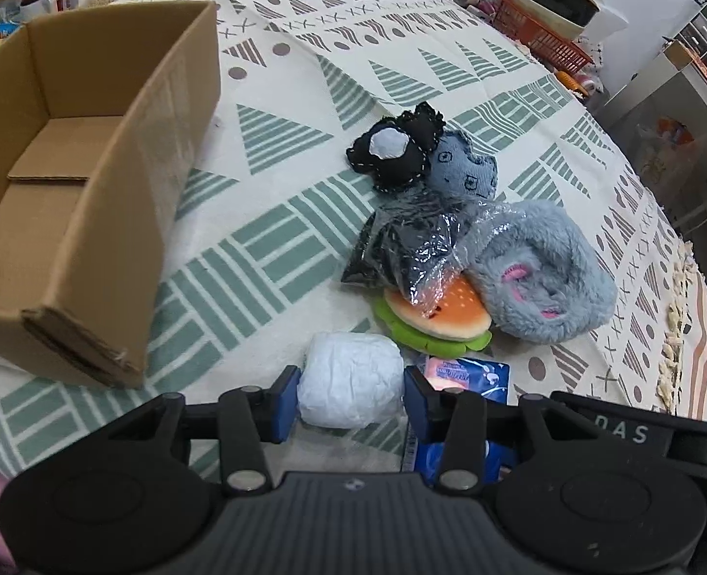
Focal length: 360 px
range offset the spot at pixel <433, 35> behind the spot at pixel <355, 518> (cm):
31.7
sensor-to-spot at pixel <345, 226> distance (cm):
21.5
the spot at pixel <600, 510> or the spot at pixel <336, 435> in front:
spot at pixel <600, 510>
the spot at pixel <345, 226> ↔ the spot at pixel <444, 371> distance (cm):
10.1
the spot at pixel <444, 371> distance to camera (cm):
17.4
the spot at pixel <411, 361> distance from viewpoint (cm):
18.8
